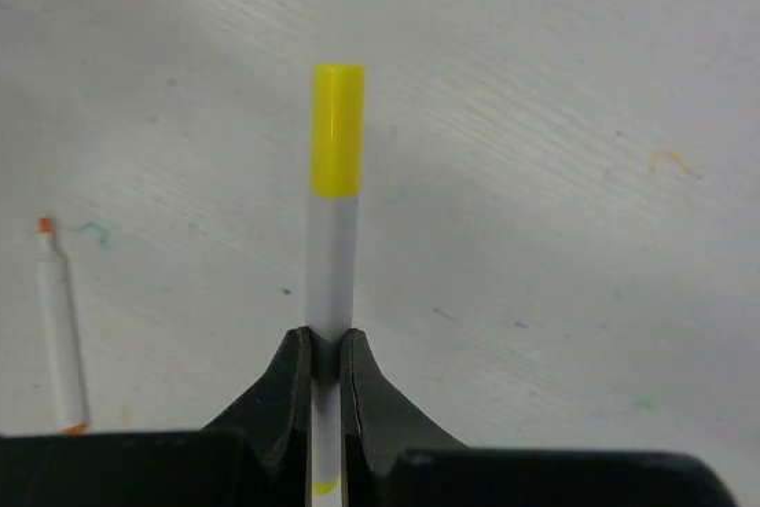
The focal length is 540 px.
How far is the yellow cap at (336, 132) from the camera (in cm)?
11.9
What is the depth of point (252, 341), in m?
0.25
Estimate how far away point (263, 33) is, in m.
0.23
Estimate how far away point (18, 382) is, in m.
0.28
